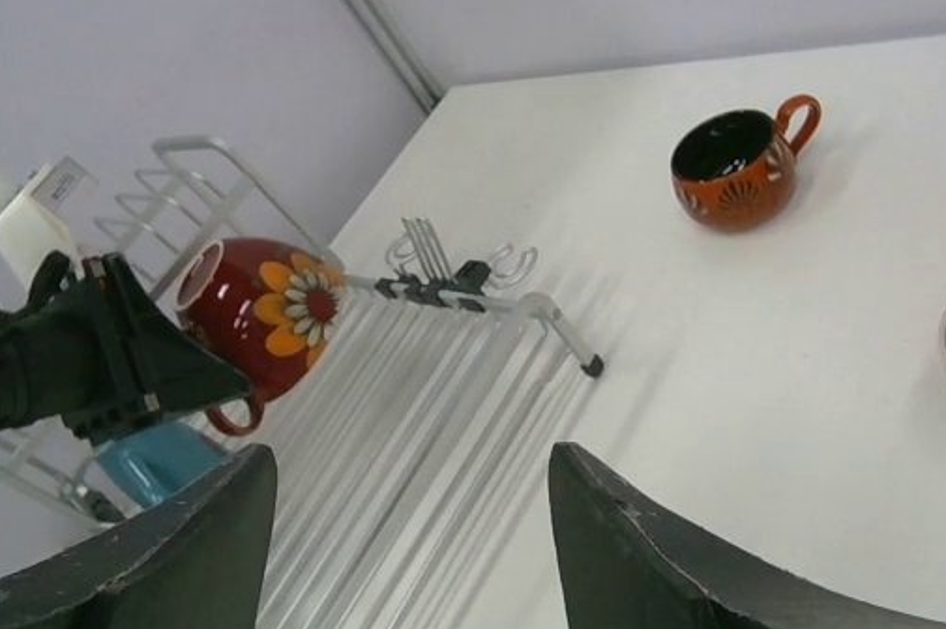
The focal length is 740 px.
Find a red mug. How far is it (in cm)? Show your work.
Position in the image: (261, 300)
Opposite edges: (187, 272), (305, 373)
Size in the image = √((305 - 187)² + (373 - 272)²) = 155 px
Real size ≈ 10.3 cm
Distance = focal length · real size / size in the image = 740 · 10.3 / 155 = 49.2 cm
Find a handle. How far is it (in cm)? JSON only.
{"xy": [793, 103], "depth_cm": 50.6}
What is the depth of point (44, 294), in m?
0.406
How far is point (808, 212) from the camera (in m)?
0.516
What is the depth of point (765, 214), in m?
0.523
